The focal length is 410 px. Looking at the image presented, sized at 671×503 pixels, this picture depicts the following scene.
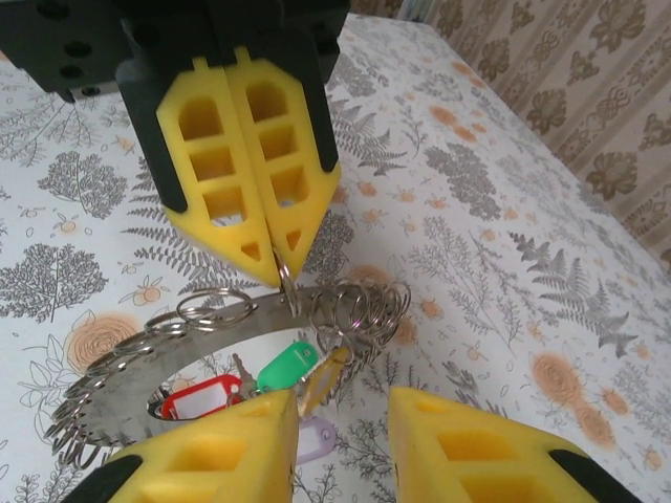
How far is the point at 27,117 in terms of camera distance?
1.108 feet

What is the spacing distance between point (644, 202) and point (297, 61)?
0.592m

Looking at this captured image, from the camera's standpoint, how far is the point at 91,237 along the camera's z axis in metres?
0.289

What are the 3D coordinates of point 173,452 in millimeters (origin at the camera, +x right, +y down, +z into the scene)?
(-26, 32, 65)

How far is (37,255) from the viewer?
0.883 ft

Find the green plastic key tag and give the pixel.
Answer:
(285, 369)

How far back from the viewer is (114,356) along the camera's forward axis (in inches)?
4.72

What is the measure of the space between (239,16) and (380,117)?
0.423 metres

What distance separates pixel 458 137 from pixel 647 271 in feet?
0.907

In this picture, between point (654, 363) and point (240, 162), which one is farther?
point (654, 363)

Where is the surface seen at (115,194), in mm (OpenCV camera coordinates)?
(-174, -44, 318)

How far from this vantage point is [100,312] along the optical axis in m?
0.259

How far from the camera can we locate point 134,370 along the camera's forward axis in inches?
4.85

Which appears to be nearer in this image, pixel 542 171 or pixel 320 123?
pixel 320 123

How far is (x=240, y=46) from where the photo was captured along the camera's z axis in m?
0.105

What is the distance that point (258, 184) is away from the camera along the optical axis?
11.3 centimetres

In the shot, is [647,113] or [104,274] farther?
[647,113]

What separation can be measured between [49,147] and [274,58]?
0.309 metres

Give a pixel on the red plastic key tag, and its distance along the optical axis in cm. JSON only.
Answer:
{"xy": [197, 400], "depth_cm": 24.4}
